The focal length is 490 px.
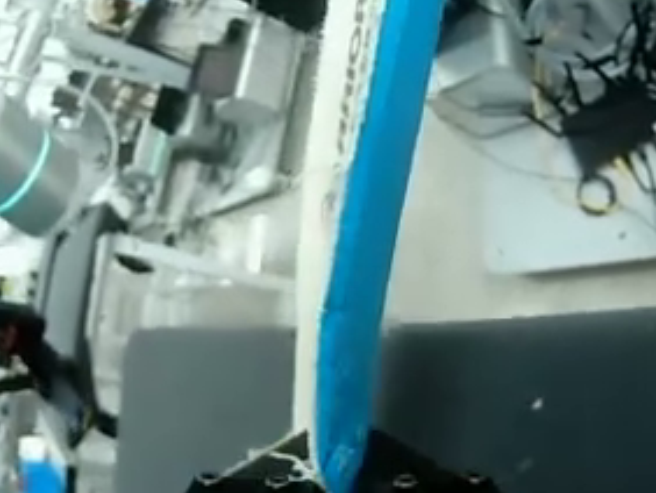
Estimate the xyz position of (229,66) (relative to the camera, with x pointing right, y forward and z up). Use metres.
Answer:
(-0.401, 1.876, 0.730)

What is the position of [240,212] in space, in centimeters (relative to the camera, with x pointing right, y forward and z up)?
(-39.2, 219.1, 15.2)

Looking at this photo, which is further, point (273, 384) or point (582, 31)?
point (582, 31)

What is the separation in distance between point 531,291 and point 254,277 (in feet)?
2.97

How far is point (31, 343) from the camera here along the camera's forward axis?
0.27 m

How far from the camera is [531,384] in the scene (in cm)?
20.9

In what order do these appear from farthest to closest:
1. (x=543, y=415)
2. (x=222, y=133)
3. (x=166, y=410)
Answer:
(x=222, y=133) → (x=166, y=410) → (x=543, y=415)

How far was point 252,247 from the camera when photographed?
201.4cm

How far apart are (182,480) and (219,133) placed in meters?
2.04

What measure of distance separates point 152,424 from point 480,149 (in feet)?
2.98

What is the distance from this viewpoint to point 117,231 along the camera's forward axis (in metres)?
1.32

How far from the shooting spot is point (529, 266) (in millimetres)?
943

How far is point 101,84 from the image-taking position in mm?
3396

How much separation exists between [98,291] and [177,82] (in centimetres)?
119.0

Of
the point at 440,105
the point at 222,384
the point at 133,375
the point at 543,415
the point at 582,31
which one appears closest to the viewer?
the point at 543,415

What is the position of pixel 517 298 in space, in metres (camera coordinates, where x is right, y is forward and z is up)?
(0.410, 1.007, -0.112)

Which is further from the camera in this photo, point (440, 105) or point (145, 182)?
point (145, 182)

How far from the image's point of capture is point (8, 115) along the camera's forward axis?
35.7cm

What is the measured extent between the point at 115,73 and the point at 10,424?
4.46 meters

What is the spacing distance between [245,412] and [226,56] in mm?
1779

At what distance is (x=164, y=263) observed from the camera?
1.38m

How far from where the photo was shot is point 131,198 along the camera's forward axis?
3.40 metres
